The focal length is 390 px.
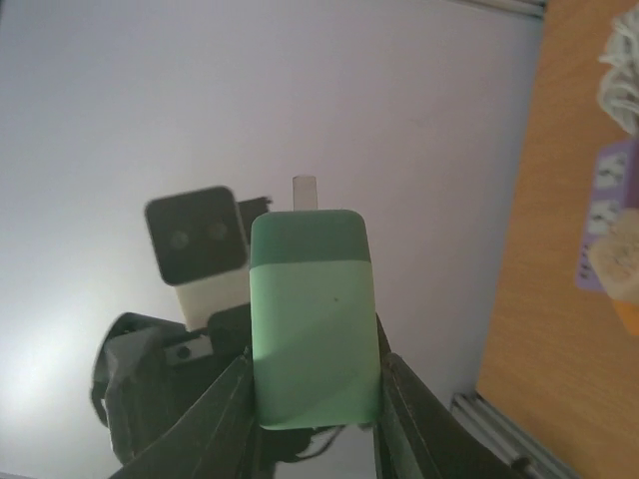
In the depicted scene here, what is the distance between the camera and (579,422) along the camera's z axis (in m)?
0.422

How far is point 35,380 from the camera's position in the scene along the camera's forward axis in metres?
0.694

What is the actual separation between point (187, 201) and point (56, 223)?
652 mm

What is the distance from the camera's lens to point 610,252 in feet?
1.013

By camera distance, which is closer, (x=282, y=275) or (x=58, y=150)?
(x=282, y=275)

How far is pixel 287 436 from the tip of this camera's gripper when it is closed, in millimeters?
85

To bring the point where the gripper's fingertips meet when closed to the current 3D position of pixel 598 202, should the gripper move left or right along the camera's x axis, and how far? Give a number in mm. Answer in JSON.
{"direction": "right", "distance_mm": 302}

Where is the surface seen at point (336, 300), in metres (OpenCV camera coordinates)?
(0.004, 0.014, 0.084)

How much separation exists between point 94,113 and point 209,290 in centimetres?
66.1

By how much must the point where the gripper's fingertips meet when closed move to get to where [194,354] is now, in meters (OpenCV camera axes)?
(-0.057, 0.020, 0.084)

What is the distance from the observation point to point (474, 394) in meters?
0.694

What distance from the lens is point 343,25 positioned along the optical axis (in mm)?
711

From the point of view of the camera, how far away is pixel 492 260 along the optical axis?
0.712 metres

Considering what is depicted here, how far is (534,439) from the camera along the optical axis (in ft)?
1.596

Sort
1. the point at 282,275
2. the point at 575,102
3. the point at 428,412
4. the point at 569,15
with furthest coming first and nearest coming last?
the point at 569,15 > the point at 575,102 > the point at 282,275 > the point at 428,412

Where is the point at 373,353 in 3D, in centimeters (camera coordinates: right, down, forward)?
(1.2, 2.5, 8.3)

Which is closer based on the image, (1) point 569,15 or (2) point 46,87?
(1) point 569,15

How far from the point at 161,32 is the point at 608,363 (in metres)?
0.820

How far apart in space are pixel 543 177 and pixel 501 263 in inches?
6.15

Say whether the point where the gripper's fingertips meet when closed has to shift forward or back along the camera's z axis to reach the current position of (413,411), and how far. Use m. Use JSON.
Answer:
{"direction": "back", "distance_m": 0.029}

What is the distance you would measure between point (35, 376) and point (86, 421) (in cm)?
12.1

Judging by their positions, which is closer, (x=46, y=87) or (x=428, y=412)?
(x=428, y=412)

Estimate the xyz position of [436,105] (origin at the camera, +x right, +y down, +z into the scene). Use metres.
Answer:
(0.220, -0.241, 0.717)

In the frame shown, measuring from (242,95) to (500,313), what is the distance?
57.7cm

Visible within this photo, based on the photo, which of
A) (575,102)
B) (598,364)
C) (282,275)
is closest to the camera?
(282,275)

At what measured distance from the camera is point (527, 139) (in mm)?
649

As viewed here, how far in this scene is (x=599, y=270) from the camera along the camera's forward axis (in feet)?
1.041
